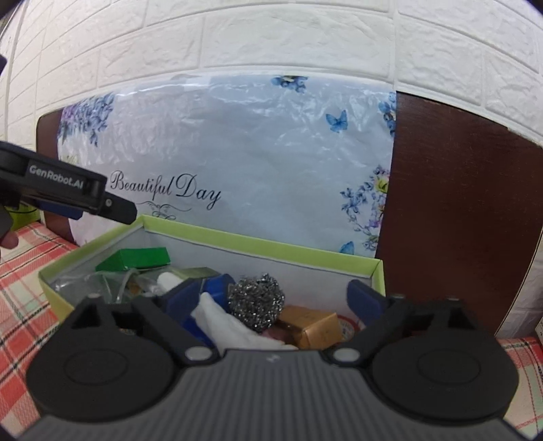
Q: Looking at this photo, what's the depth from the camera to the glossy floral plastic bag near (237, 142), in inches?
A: About 8.9 inches.
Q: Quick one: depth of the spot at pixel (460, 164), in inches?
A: About 6.9 inches.
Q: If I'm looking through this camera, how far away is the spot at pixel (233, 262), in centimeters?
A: About 26.0 centimeters.
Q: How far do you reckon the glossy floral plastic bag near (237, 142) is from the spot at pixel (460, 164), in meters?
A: About 0.207 meters.
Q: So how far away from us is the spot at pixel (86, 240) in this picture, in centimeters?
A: About 35.4 centimeters.
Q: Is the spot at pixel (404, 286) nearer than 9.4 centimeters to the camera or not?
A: No.
